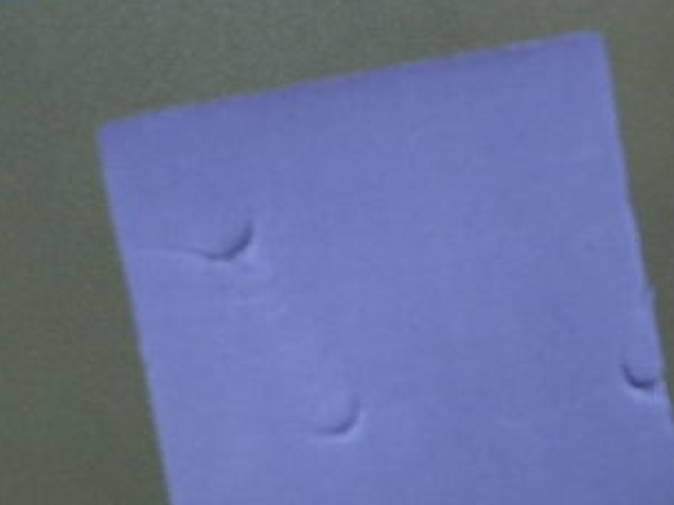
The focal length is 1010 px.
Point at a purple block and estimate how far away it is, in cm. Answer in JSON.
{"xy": [394, 306], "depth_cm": 12.0}
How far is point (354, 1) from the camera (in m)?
0.177
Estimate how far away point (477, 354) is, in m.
0.120
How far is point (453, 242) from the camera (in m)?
0.120
